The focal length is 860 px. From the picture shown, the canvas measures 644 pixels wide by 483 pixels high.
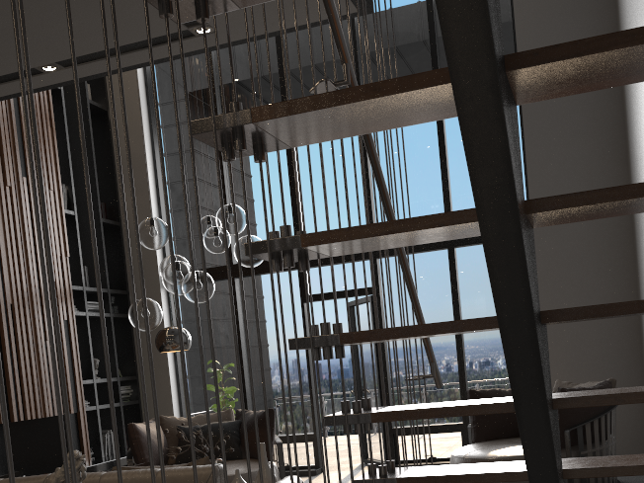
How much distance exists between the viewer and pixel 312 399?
977cm

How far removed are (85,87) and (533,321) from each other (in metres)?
9.21

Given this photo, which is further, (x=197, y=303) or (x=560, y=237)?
(x=560, y=237)

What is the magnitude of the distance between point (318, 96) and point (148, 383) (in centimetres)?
895

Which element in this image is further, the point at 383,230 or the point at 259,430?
the point at 259,430

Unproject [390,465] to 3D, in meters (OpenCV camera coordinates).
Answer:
(0.23, 0.72, 2.74)

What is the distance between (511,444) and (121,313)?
518 centimetres

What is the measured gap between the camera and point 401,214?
32.2ft

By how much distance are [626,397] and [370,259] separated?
963mm

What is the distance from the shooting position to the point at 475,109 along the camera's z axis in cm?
153

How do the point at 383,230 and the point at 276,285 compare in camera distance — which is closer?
the point at 383,230

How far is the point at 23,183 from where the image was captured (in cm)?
853

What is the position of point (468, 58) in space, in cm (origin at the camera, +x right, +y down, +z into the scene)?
(23, -28, 148)

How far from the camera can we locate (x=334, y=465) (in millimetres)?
10304

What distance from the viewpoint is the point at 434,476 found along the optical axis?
8.34 ft

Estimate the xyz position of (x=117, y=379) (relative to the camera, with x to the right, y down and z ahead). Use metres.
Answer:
(-2.37, 1.57, 9.82)

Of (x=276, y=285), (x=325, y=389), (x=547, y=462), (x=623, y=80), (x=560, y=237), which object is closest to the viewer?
(x=623, y=80)

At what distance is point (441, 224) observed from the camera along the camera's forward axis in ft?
6.21

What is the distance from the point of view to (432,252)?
31.7ft

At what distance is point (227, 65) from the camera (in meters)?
10.6

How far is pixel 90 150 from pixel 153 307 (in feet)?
15.3

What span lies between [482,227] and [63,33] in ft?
8.01

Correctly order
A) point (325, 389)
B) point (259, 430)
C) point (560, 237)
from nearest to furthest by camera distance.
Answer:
point (259, 430) → point (560, 237) → point (325, 389)
